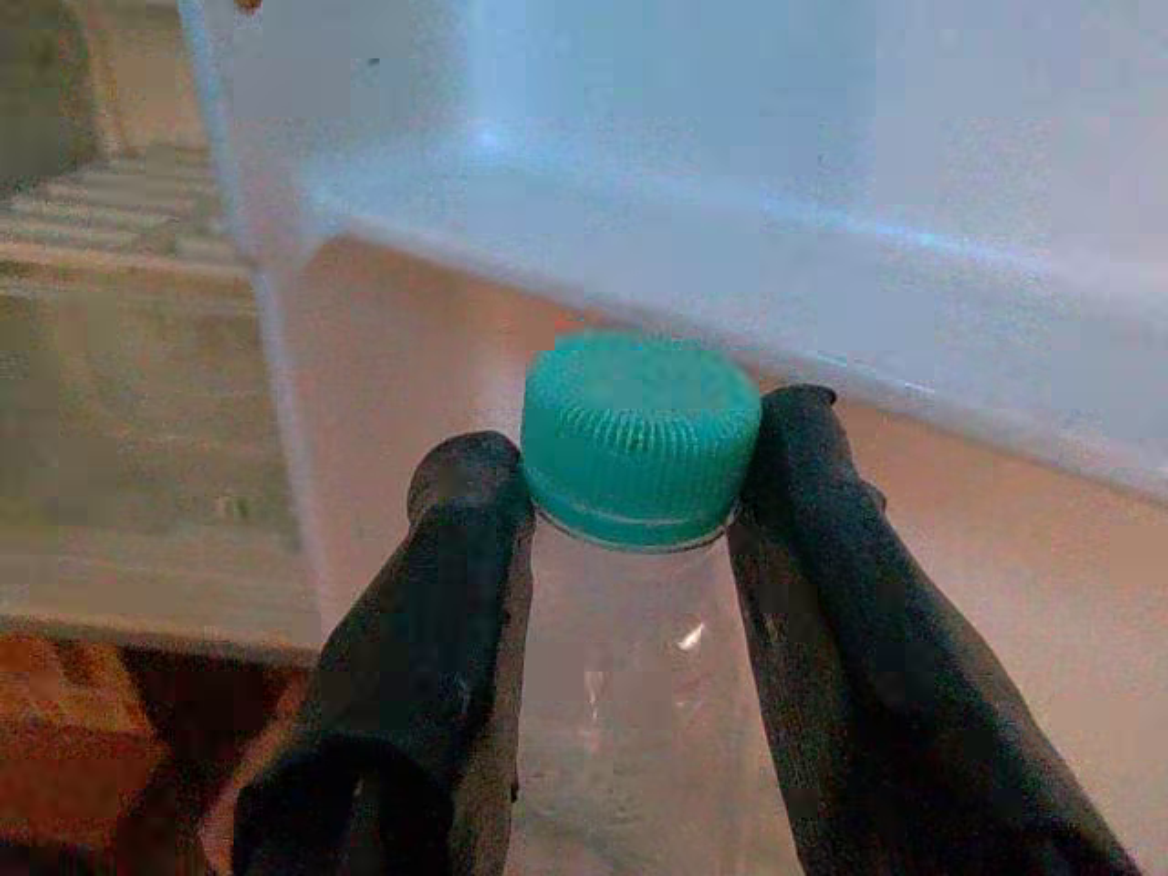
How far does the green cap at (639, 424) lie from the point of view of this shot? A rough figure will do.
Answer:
8 cm
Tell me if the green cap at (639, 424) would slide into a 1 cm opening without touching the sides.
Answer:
No
